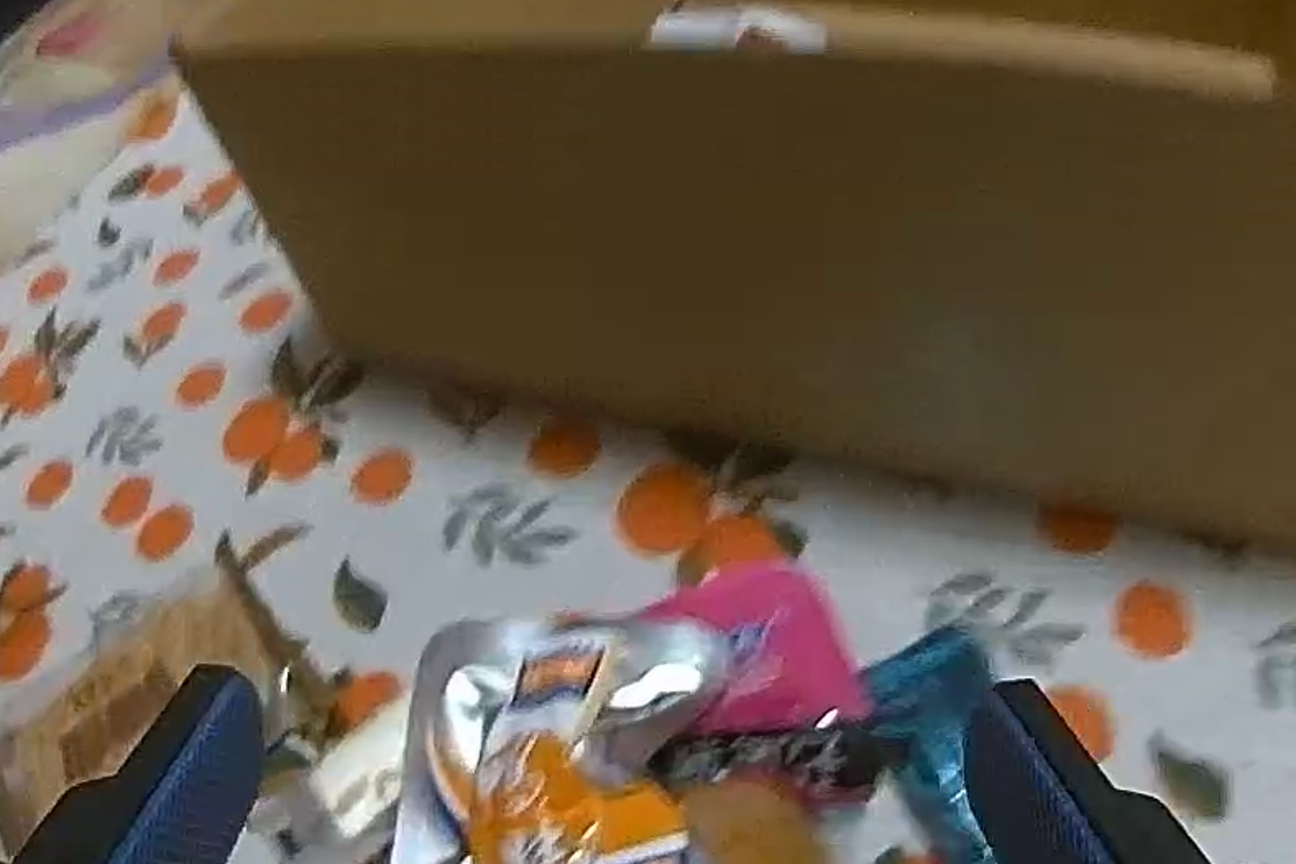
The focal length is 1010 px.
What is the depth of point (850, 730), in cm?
18.0
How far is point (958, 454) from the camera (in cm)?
22.3
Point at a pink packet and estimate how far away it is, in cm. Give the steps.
Location: (790, 664)
Opposite edges: (717, 570), (790, 728)
Size in the image = √((790 − 717)² + (728 − 570)²) = 174 px
Real size ≈ 3.4 cm
Depth = focal length × real size ÷ size in the image = 1010 × 3.4 ÷ 174 = 19.7 cm
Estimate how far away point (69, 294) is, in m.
0.387
